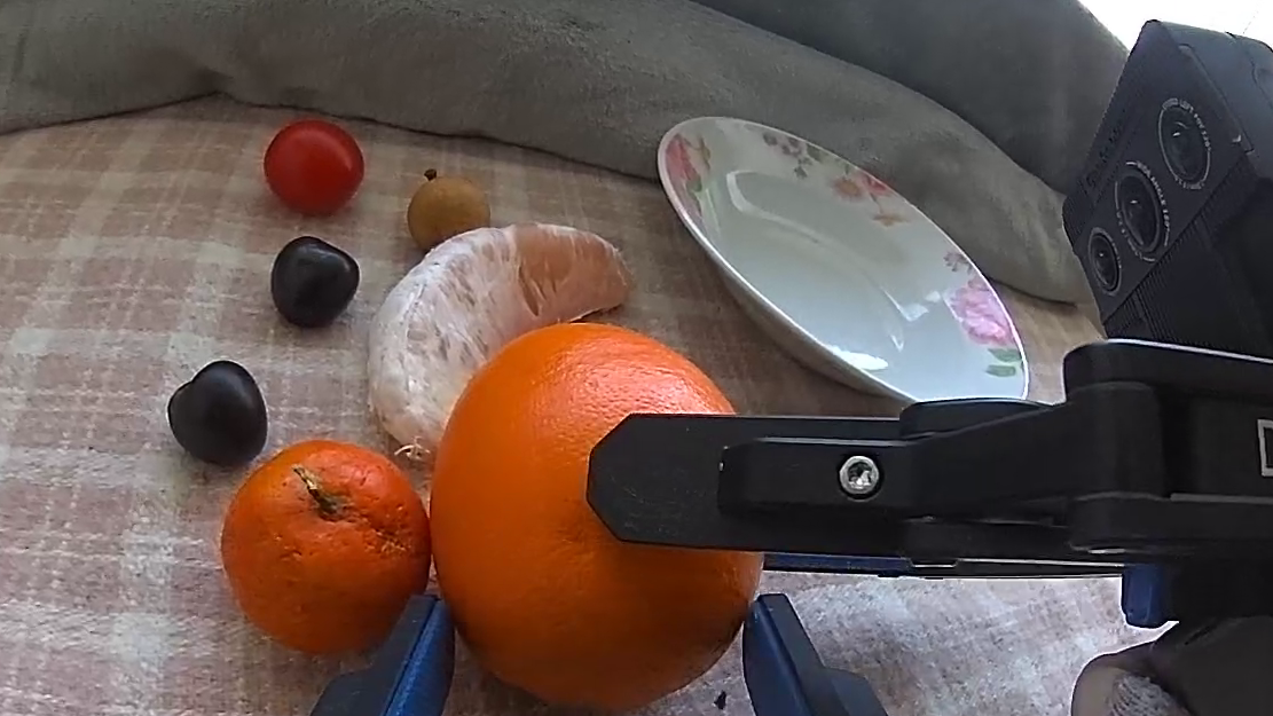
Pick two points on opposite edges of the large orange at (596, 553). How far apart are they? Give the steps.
Real size ~ 7.1 cm
Endpoints: (554, 324), (625, 711)
Apparent size = sqrt((625 - 554)**2 + (711 - 324)**2) = 393 px
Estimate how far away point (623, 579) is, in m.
0.106
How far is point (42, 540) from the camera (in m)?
0.115
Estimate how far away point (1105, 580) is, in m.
0.242
